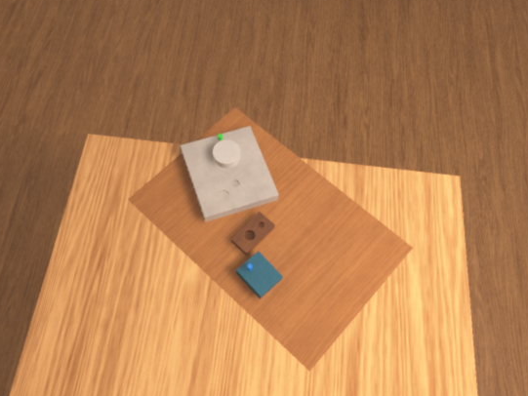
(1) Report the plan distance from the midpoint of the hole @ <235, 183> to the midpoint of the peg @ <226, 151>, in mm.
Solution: 60 millimetres.
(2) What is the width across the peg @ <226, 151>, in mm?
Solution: 52 millimetres.
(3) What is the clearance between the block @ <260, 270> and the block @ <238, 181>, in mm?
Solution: 89 millimetres.
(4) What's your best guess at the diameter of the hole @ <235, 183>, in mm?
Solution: 15 millimetres.
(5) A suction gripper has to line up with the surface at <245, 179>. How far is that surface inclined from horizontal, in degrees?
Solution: 0°.
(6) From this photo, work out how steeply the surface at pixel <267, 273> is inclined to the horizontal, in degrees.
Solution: 0°.
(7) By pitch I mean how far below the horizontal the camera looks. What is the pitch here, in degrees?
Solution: 64°.
